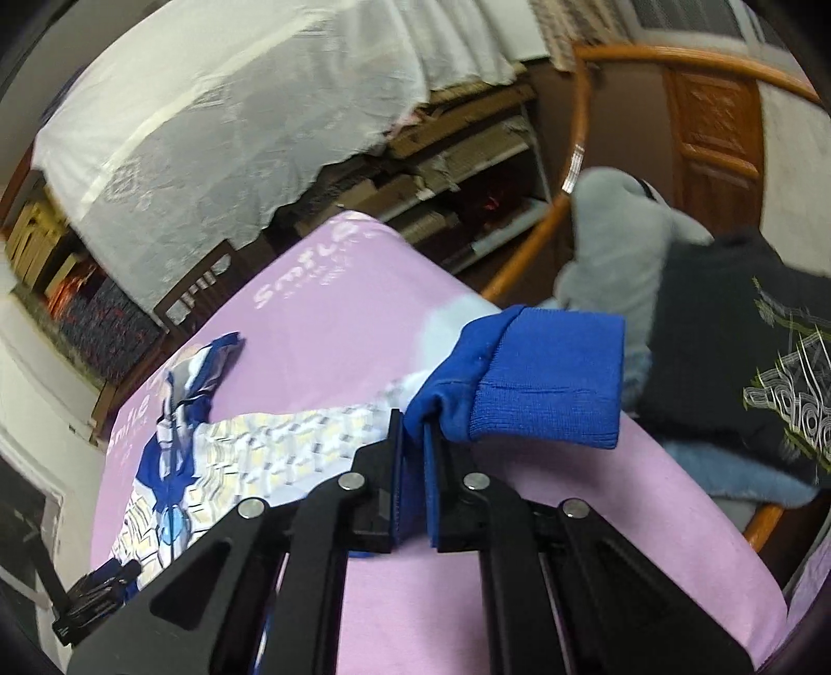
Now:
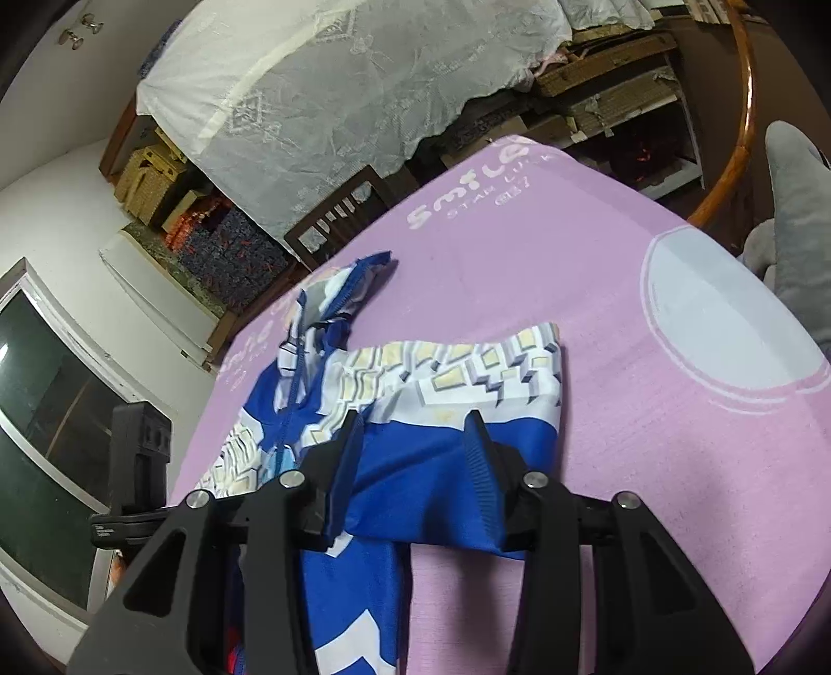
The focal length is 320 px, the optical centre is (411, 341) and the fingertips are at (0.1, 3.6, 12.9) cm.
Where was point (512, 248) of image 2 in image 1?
[326, 328]
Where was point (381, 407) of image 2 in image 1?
[238, 467]
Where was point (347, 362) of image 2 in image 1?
[209, 433]
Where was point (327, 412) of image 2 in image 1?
[200, 474]
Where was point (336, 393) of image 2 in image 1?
[204, 459]
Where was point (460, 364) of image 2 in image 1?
[285, 431]
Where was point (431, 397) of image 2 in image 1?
[271, 458]
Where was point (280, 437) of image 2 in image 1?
[168, 500]
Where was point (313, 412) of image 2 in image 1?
[190, 476]
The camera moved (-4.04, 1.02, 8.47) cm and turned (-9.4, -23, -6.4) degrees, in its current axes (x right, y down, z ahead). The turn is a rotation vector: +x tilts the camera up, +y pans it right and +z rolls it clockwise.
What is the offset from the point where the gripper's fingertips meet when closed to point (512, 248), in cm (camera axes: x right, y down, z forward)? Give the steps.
Match in image 1: (326, 328)
Lens distortion: too large to triangulate
Depth by eye ≈ 29.4 cm
Right of the camera ≈ 9.9 cm
Down from the camera ≈ -9.1 cm
From the fingertips = (right, down, depth) - fingertips = (9.9, -9.1, 29.4) - (0.1, 3.6, 12.9) = (9.8, -12.7, 16.5) cm
Between the fingers? no
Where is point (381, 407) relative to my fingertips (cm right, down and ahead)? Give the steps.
Match in image 1: (238, 467)
Lens distortion: too large to triangulate
Depth by eye ≈ 22.7 cm
Right of the camera = (x - centre x) * depth / focal length = (381 - 411) * 22.7 / 320 = -2.1 cm
Down from the camera = (y - centre y) * depth / focal length = (407 - 341) * 22.7 / 320 = 4.7 cm
From the fingertips = (right, down, depth) - fingertips = (-2.1, 4.7, 22.7) - (0.1, 3.6, 12.9) = (-2.2, 1.1, 9.8) cm
Between the fingers? no
